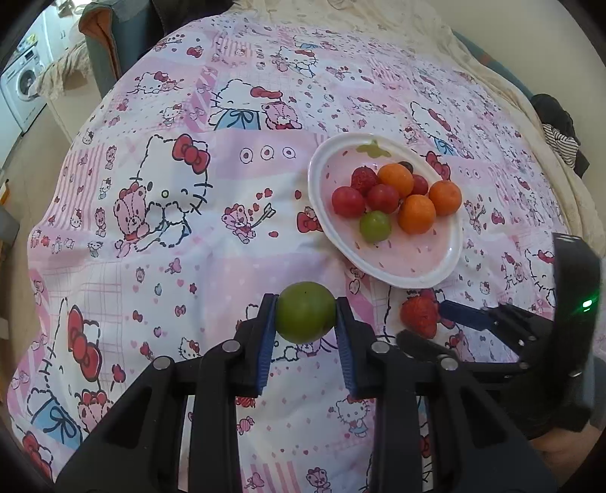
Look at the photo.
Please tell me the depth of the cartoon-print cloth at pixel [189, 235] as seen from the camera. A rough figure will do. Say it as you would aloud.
seventeen centimetres
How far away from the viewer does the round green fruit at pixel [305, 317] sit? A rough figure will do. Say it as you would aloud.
ten centimetres
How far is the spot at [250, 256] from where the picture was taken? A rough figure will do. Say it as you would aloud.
eighteen centimetres
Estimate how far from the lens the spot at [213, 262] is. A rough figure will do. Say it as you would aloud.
seventeen centimetres
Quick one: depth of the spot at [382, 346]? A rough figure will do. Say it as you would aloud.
eight centimetres
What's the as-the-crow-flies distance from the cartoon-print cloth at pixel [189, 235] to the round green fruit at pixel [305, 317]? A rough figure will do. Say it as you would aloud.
twelve centimetres
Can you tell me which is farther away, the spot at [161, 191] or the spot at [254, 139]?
the spot at [254, 139]
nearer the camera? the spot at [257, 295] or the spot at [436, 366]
the spot at [436, 366]
